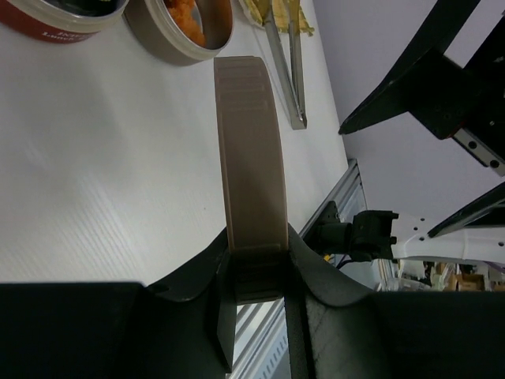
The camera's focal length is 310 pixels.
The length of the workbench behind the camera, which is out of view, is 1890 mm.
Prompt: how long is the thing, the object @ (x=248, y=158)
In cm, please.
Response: 9.5

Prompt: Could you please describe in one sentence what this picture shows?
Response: A black gripper holds a long brown rectangular object over a white table with round containers and metal tongs near the top, while another black gripper is visible on the right.

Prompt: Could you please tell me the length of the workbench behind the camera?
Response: The workbench behind the camera is 1890 mm long.

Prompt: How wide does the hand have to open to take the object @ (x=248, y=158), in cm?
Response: 2.0

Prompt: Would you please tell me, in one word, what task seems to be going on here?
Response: Holding

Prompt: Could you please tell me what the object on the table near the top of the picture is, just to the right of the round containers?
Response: A pair of metal tongs

